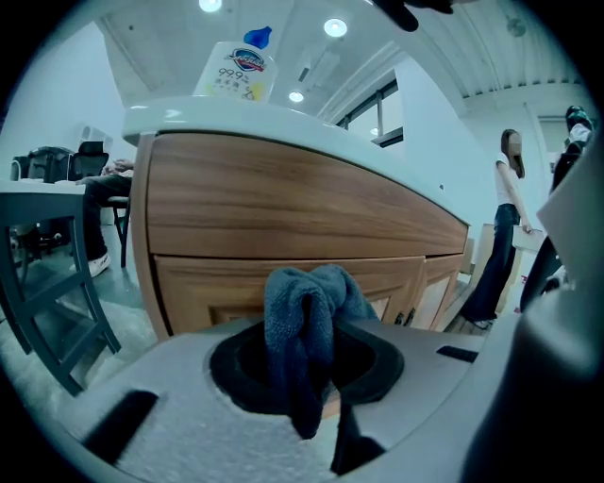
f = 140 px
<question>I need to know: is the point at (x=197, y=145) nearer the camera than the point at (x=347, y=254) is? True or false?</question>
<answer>true</answer>
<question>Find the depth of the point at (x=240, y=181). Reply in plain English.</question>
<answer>Roughly 2.9 inches.</answer>
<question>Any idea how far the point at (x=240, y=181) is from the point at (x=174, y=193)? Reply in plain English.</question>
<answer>Looks like 1.5 inches.</answer>
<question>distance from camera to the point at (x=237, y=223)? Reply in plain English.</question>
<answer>About 3.0 inches.</answer>
